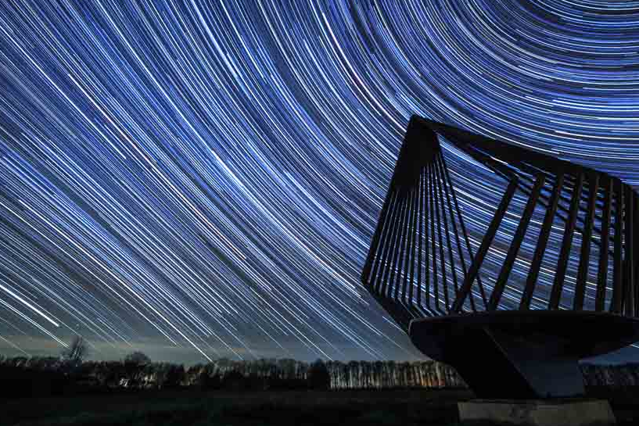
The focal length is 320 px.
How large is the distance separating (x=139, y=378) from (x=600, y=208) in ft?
190

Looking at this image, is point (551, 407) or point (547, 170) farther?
point (547, 170)

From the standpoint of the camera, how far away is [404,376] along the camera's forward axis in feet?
207

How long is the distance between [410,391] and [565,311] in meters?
39.8

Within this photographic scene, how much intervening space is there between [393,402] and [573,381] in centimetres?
1222

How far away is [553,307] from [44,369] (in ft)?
140

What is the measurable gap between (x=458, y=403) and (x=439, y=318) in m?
3.33

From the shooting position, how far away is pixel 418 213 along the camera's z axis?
14063 millimetres

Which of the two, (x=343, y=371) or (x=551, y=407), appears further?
(x=343, y=371)

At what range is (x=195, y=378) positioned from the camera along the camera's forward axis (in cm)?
5642

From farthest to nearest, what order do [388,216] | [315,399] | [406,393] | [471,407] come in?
[406,393], [315,399], [388,216], [471,407]

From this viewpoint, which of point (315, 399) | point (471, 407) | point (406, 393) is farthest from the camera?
point (406, 393)

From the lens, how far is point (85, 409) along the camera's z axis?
15176 mm

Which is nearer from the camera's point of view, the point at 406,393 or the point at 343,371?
the point at 406,393

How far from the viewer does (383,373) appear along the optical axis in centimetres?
6525

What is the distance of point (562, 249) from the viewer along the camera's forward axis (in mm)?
7739

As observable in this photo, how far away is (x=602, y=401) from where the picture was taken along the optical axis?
7.86m

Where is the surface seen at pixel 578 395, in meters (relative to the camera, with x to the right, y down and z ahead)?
(7.01, 4.93, 8.58)

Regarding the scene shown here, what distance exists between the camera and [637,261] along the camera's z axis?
8796 millimetres

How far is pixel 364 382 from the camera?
63265mm

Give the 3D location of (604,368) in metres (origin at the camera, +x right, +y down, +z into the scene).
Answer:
(52.87, 28.79, 58.50)

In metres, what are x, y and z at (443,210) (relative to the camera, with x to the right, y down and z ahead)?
(4.53, -0.09, 11.47)

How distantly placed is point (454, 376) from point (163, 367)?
54767 mm
